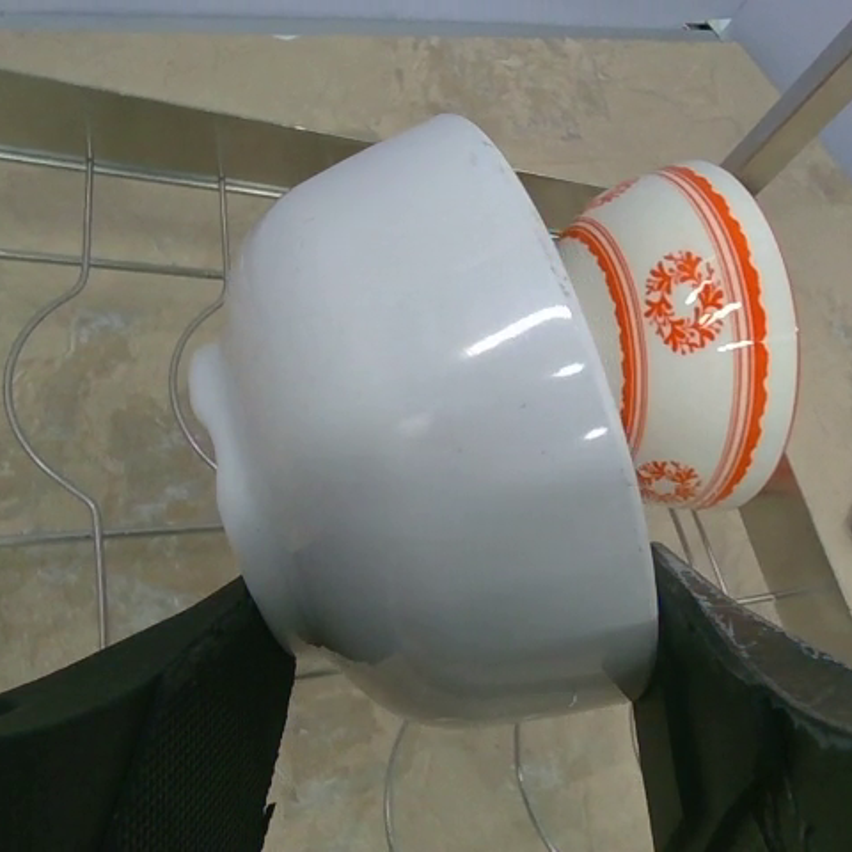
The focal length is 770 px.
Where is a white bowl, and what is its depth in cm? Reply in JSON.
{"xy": [430, 504], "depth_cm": 9.3}
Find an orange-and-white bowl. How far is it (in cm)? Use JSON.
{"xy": [670, 244], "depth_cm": 20.5}
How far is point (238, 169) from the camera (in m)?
0.251
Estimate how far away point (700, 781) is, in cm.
9.7
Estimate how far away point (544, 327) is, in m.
0.093
